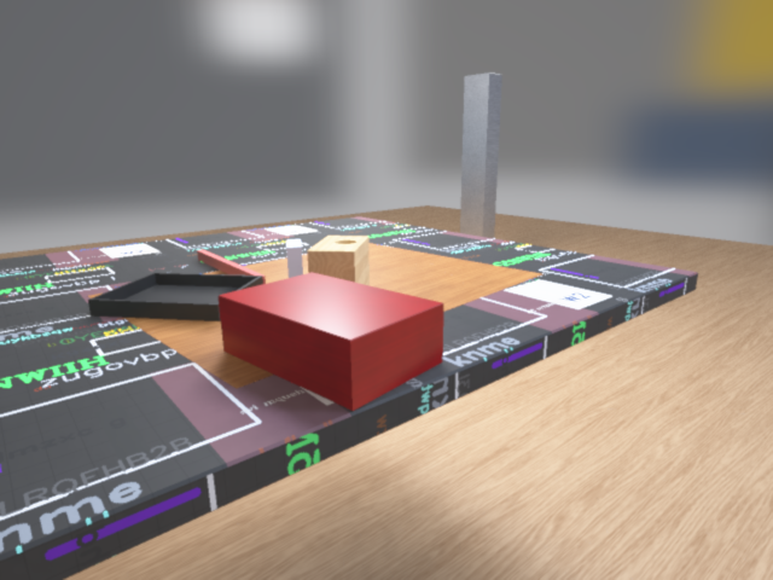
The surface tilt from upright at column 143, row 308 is 1 deg.
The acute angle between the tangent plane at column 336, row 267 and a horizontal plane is 90 deg.
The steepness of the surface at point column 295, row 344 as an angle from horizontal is 90 deg.
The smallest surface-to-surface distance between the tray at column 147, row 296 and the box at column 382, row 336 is 82 mm.
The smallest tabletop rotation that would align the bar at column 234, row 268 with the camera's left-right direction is 51 deg.
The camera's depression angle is 16 deg.
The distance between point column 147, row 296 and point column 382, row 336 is 413 mm.
